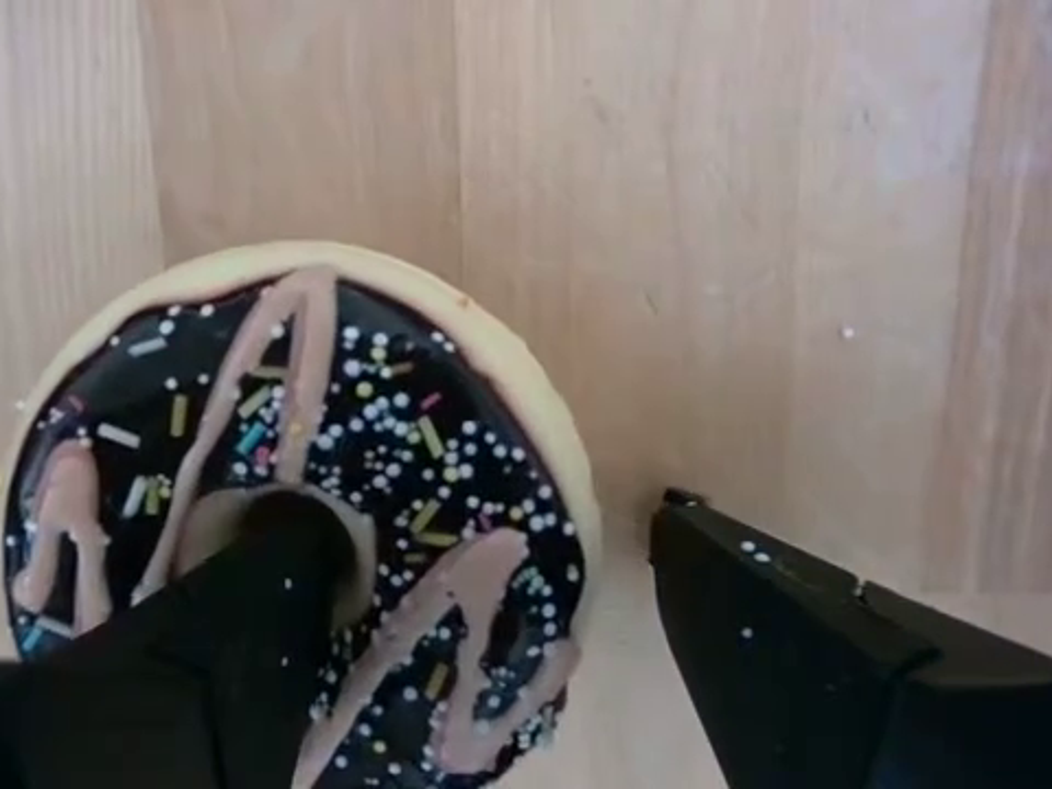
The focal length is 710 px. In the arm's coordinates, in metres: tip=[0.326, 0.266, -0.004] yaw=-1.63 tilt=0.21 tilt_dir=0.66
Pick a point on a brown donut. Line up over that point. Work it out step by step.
Brown donut: at (294, 494)
Going straight down, the gripper lands at: (493, 518)
Offset right in the picture ≈ -0.022 m
Offset up in the picture ≈ 0.013 m
Picture right, in the arm's axes = (cos(yaw), sin(yaw)) = (cos(-1.63), sin(-1.63)) = (-0.059, -0.998)
Picture up, in the arm's axes = (-sin(yaw), cos(yaw)) = (0.998, -0.059)
Move = offset right × picture right + offset up × picture up = -0.022 × (-0.059, -0.998) + 0.013 × (0.998, -0.059) = (0.014, 0.021) m
Goal = tip + move = (0.326, 0.266) + (0.014, 0.021) = (0.340, 0.287) m
Distance to move = √(0.014² + 0.021²) = 0.025 m
Lined up already (within 0.02 m)? 0.025 ≥ 0.02, so no
